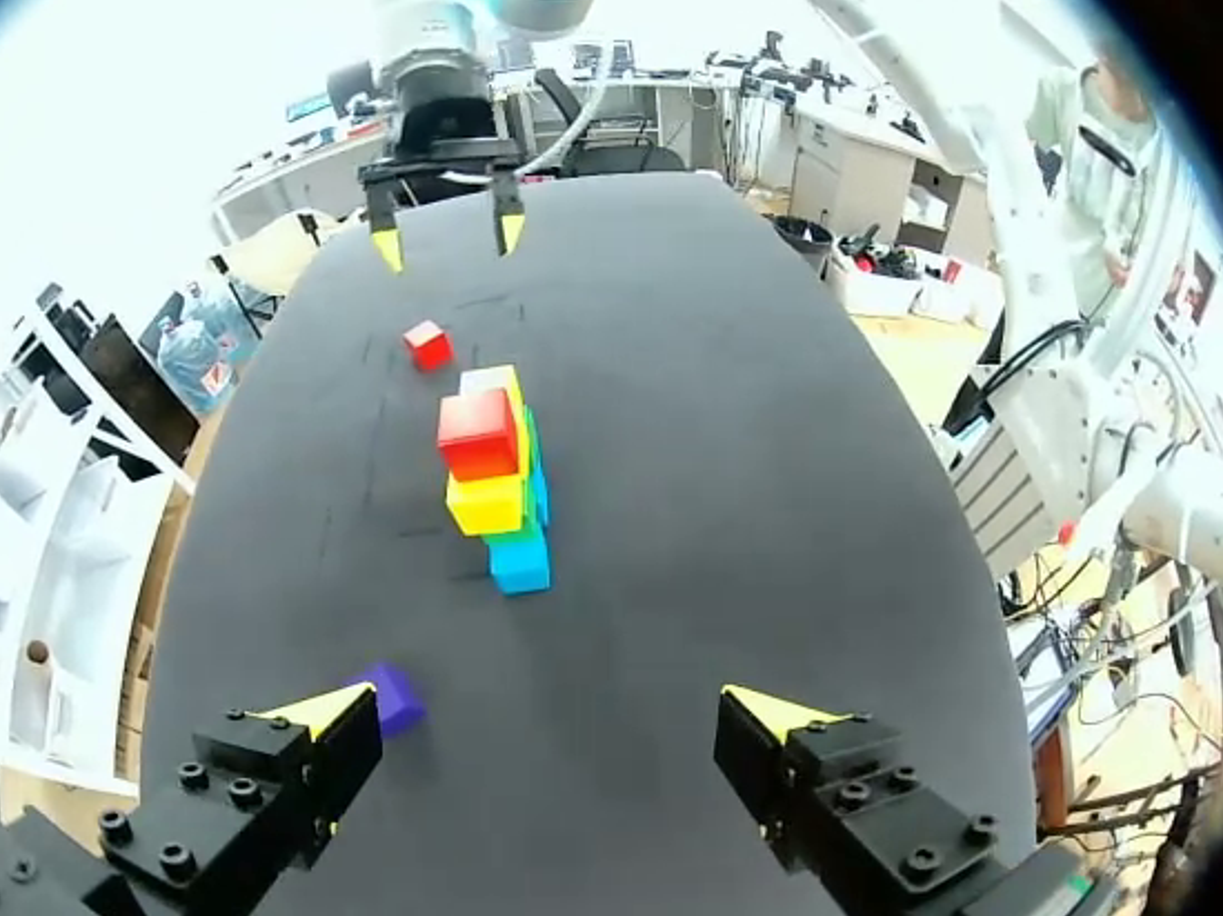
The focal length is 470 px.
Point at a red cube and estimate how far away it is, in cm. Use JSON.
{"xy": [476, 439], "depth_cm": 19.8}
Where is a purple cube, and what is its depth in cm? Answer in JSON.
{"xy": [399, 710], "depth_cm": 22.8}
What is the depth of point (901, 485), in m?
0.282
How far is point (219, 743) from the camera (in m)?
0.061
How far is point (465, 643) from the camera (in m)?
0.273
